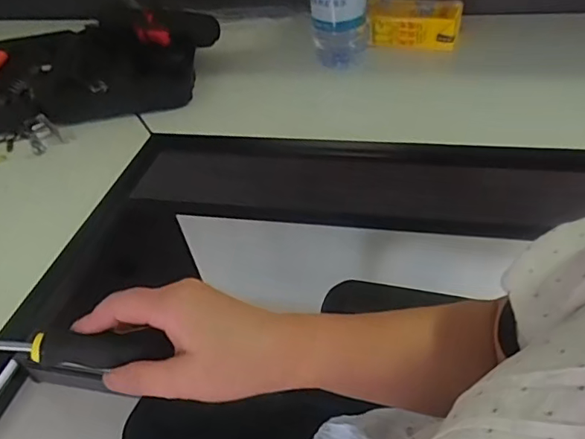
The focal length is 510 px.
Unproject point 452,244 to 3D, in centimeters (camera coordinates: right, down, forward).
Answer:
(19.2, 3.0, 60.3)

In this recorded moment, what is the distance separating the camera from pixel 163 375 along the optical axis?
0.285m

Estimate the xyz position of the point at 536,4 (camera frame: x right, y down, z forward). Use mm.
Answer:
(311, -272, 644)

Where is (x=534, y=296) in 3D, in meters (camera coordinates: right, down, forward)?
(0.152, 0.048, 0.314)

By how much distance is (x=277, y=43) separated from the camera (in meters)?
0.691

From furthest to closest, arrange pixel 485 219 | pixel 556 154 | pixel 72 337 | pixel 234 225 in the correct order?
1. pixel 234 225
2. pixel 485 219
3. pixel 556 154
4. pixel 72 337

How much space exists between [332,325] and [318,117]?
0.835 feet

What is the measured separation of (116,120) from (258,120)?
167 millimetres

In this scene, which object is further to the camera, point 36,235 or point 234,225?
point 234,225

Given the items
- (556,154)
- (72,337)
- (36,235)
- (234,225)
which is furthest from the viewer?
(234,225)

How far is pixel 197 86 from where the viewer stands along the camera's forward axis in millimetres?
605

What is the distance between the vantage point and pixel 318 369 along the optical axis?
312 millimetres

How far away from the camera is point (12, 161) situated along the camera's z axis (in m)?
0.555

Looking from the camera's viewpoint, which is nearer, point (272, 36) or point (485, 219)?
point (485, 219)

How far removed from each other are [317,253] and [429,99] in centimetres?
24.7

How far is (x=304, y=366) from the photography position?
12.15 inches

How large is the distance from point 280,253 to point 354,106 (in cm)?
23.7

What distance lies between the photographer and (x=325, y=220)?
62.9cm

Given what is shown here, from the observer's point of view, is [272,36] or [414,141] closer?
[414,141]

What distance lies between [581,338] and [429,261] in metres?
0.388

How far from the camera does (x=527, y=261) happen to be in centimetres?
33.4

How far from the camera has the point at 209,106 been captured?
572mm

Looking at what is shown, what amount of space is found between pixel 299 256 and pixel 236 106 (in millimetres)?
217
